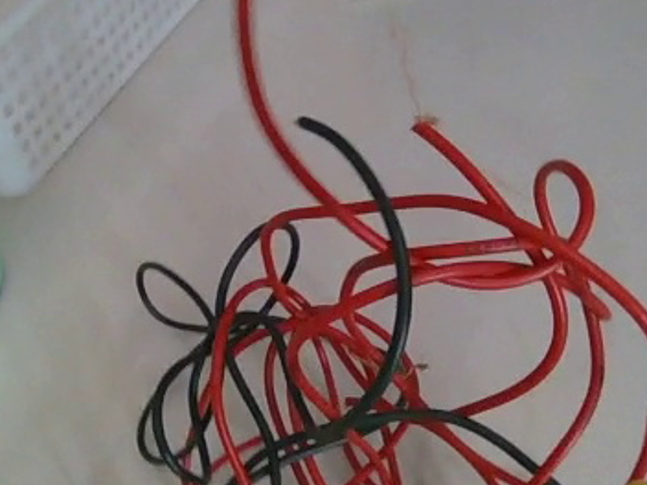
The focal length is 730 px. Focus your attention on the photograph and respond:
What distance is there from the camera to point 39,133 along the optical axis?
37.4 centimetres

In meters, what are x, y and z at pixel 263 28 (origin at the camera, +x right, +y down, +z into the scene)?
(-0.038, -0.135, 0.457)

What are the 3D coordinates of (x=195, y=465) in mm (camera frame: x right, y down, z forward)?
(-50, 87, 276)

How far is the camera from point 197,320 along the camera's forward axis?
0.321m

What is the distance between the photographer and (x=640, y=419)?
25.9 cm

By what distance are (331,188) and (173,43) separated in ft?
0.586

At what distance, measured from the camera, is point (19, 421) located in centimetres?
30.4

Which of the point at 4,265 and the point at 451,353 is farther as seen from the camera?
the point at 4,265

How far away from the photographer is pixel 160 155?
398mm

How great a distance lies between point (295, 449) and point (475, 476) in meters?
0.069

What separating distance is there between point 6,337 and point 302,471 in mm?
170

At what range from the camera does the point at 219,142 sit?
39.5 cm

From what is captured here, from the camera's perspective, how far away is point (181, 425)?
289 mm

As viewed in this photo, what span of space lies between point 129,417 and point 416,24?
276 mm

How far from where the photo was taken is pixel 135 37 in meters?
0.424

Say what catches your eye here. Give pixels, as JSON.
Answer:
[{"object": "cables", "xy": [385, 439]}]

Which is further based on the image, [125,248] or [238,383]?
[125,248]

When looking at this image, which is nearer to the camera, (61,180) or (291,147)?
(291,147)
